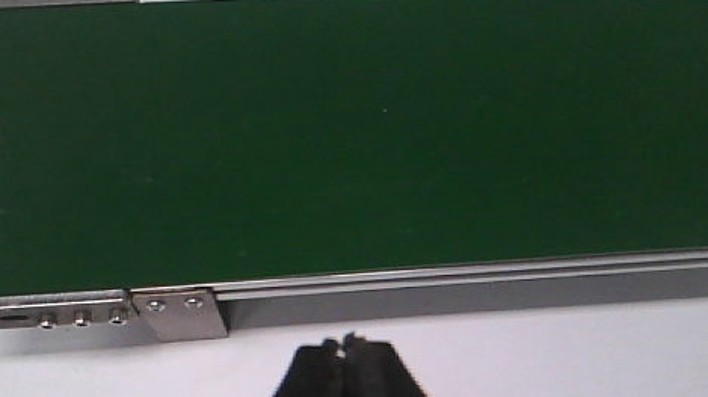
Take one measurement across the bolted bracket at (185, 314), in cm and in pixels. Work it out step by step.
Actual size ≈ 3.6 cm
Opposite edges: (139, 314), (221, 314)
Size in the image = 221 - 139 = 82 px
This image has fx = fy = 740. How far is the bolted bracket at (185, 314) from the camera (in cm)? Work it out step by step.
Distance = focal length · actual size / size in the image = 740 · 3.6 / 82 = 32.5 cm
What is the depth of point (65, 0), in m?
0.365
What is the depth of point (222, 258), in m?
0.313
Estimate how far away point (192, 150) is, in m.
0.335
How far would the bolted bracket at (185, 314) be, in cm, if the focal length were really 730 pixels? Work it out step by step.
Distance = focal length · actual size / size in the image = 730 · 3.6 / 82 = 32.0 cm
